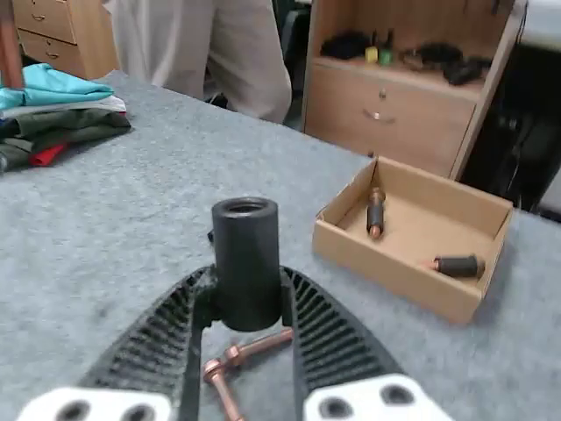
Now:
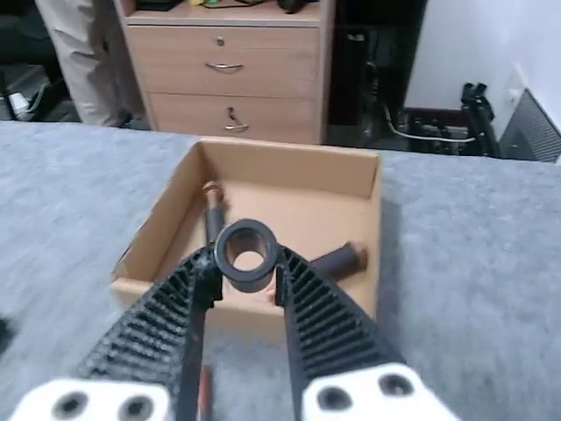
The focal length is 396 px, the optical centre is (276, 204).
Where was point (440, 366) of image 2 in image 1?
[520, 352]
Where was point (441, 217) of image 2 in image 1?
[551, 267]
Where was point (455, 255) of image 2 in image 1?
[554, 294]
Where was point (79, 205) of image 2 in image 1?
[282, 178]
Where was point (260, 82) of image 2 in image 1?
[406, 137]
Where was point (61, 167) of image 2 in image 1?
[272, 151]
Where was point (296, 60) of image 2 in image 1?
[446, 127]
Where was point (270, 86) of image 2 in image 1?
[413, 143]
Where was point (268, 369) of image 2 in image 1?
[395, 310]
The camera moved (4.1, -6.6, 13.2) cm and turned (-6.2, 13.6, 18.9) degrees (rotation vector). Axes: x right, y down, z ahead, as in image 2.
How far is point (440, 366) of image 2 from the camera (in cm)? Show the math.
In image 1: (520, 352)
Lens distortion: small
With the camera's turn undone = (520, 352) rotated by (6.2, -13.6, -18.9) degrees = (425, 232)
Disparity in y = 232 − 366 = -134 px
Pixels from centre = 232 − 204 = 28 px
Depth = (focal length × move down − pixels from centre × move ahead) ÷ disparity = (396 × (-6.6) − 28 × 13.2) ÷ (-134) = (-2613.6 − 369.6) ÷ (-134) = -2983.2 ÷ (-134) = 22.3 cm
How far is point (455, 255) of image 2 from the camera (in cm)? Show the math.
In image 1: (554, 294)
Lens distortion: small
With the camera's turn undone = (554, 294) rotated by (6.2, -13.6, -18.9) degrees = (437, 174)
Disparity in y = 174 − 255 = -81 px
Pixels from centre = 174 − 204 = -30 px
Depth = (focal length × move down − pixels from centre × move ahead) ÷ disparity = (396 × (-6.6) − (-30) × 13.2) ÷ (-81) = (-2613.6 − (-396)) ÷ (-81) = -2217.6 ÷ (-81) = 27.4 cm
